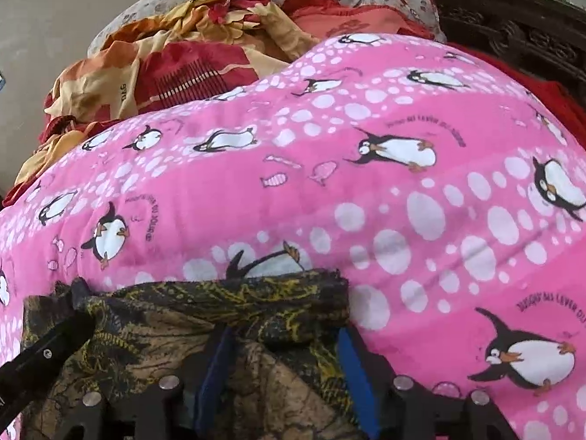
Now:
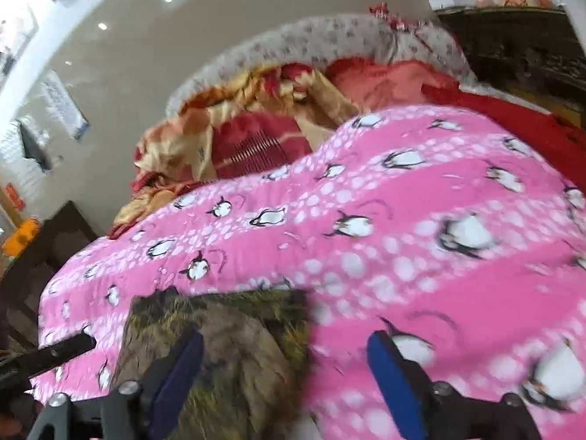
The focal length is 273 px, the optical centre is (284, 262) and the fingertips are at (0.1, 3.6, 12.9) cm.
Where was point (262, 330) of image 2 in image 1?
[265, 359]
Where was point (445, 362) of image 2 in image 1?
[578, 370]
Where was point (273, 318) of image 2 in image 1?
[282, 335]
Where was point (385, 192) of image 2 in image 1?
[434, 109]
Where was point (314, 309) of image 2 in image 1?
[355, 302]
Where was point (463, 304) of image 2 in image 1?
[580, 284]
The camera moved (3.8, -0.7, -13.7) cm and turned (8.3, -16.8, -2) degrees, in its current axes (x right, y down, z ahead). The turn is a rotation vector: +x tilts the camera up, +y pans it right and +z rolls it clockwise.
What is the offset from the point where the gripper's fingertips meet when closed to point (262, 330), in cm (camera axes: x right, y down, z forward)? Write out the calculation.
In image 1: (265, 359)
Lens distortion: small
Corrected for the turn = (265, 359) rotated by (-8.3, 16.8, 2) degrees = (343, 410)
Shift in x = 343 - 262 = 81 px
Pixels from centre = 343 - 284 = 59 px
Depth = (focal length * move right - pixels from centre * move ahead) / shift = (273 * 3.8 - 59 * (-13.7)) / 81 = (1037.4 - (-808.3)) / 81 = 1845.7 / 81 = 22.8 cm
Right of the camera = (x - centre x) * depth / focal length = (262 - 284) * 22.8 / 273 = -1.8 cm
Down from the camera = (y - centre y) * depth / focal length = (330 - 262) * 22.8 / 273 = 5.7 cm
Offset = (right, down, depth) - fingertips = (-1.8, 5.7, 22.8) - (0.1, 3.6, 12.9) = (-1.9, 2.1, 9.9) cm
Is that point where the fingertips would close? no
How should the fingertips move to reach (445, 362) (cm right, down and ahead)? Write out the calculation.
In image 1: (578, 370)
Lens distortion: too large to triangulate
Estimated depth ≈ 14.6 cm
Right of the camera ≈ 10.4 cm
Down from the camera ≈ 6.5 cm
Offset = (right, down, depth) - fingertips = (10.4, 6.5, 14.6) - (0.1, 3.6, 12.9) = (10.3, 2.9, 1.7) cm
Is that point where the fingertips would close? no
